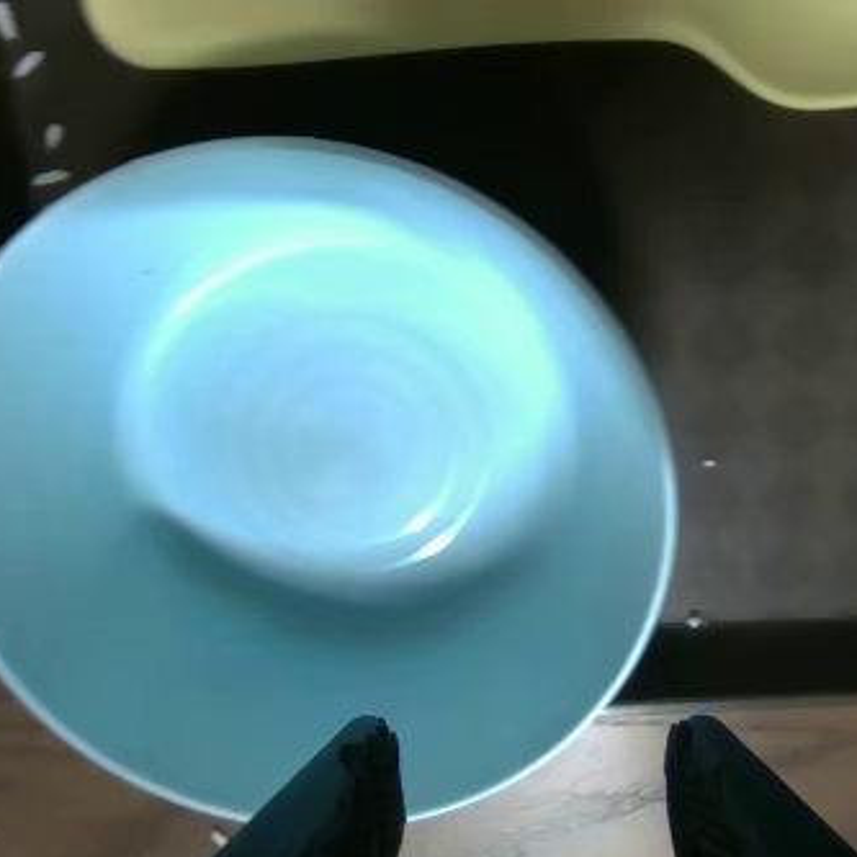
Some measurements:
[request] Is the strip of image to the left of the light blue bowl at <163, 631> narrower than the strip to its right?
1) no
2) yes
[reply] 2
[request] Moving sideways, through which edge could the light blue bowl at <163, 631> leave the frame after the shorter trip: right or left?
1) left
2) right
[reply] 1
